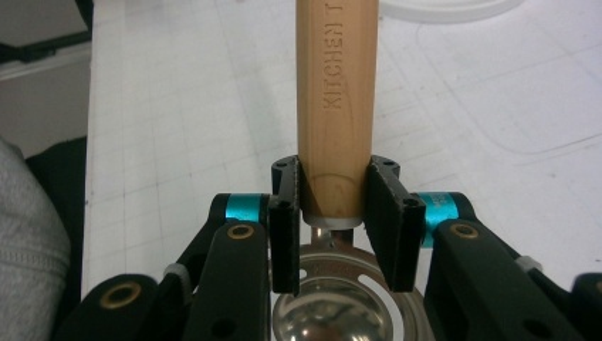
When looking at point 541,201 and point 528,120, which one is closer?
point 541,201

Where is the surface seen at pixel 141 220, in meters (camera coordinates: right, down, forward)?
(-0.104, 0.033, 0.200)

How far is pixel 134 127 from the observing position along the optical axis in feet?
0.774

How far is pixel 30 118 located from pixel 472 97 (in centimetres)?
148.8

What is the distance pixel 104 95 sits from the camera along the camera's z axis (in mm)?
255

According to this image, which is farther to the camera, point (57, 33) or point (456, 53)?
point (57, 33)

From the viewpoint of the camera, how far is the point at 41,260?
233 millimetres

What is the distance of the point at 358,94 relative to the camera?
0.081 m

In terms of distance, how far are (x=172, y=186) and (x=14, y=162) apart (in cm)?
14.8

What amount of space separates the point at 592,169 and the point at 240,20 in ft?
0.951

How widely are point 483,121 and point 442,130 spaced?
30mm

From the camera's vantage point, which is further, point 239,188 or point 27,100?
point 27,100

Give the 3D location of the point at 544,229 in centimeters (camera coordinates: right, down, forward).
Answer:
(14.1, 3.4, 17.7)

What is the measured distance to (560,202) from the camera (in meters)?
0.183

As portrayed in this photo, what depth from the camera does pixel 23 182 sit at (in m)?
0.244

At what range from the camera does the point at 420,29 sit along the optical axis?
261 mm

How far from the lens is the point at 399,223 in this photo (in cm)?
7.2
